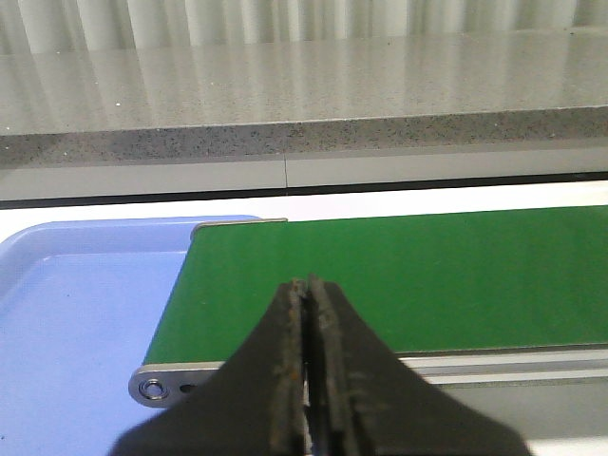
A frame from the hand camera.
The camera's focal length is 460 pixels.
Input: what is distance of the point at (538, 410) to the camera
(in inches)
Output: 10.6
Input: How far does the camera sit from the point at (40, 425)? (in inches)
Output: 11.9
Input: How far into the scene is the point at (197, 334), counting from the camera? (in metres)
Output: 0.272
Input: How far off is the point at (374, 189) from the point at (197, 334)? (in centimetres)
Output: 36.0
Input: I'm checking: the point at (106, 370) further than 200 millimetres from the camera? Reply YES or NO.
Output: YES.
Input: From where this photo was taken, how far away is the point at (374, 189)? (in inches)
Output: 23.0
